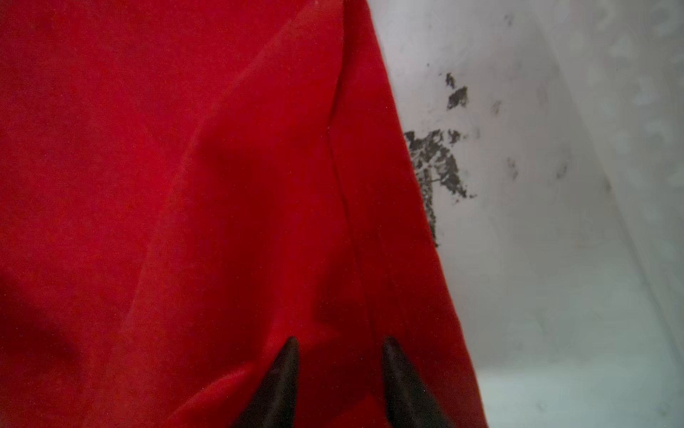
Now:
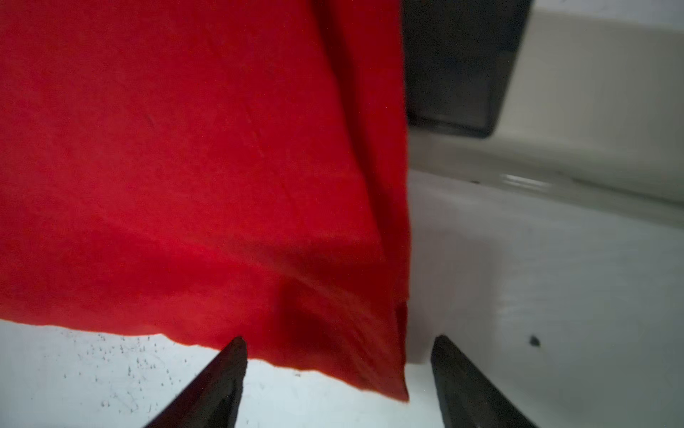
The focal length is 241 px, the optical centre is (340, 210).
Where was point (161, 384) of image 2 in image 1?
out of view
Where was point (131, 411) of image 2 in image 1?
out of view
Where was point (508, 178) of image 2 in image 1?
out of view
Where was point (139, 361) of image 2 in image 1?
out of view
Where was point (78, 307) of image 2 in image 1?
out of view
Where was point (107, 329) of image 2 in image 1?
out of view
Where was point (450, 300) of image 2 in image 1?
out of view
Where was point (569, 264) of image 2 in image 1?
out of view
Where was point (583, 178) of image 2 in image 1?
out of view
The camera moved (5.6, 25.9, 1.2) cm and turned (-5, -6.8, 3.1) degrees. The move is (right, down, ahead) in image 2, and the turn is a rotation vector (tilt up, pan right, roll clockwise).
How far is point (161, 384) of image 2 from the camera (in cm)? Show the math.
Same point in image 1: out of view, so can't triangulate
Estimated depth ≈ 15.2 cm
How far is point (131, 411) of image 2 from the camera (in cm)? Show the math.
Same point in image 1: out of view, so can't triangulate
Estimated depth ≈ 16.3 cm
